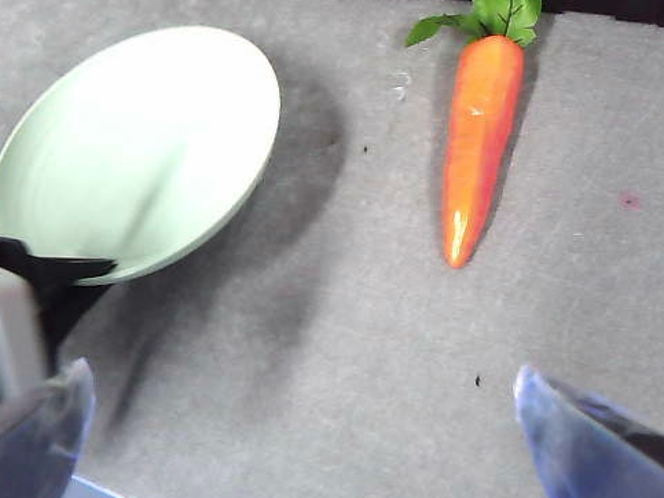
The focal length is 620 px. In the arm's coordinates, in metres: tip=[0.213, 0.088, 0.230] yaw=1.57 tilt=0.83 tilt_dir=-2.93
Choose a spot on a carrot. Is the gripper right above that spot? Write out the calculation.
Carrot: pixel (477, 142)
Going straight down, the gripper lands at: (400, 484)
Gap right in the picture: about 0.058 m
Gap up in the picture: about 0.179 m
Picture right, in the arm's axes = (cos(yaw), sin(yaw)) = (cos(1.57), sin(1.57)) = (0.001, 1.000)
Picture up, in the arm's axes = (-sin(yaw), cos(yaw)) = (-1.000, 0.001)
Move = gap right * picture right + gap up * picture up = 0.058 * (0.001, 1.000) + 0.179 * (-1.000, 0.001) = (-0.179, 0.058) m
New position = tip + move = (0.213, 0.088) + (-0.179, 0.058) = (0.034, 0.146) m
Distance to move = sqrt((-0.179)^2 + 0.058^2) = 0.188 m
Lined up (within 0.02 m)? 0.188 >= 0.02, so no
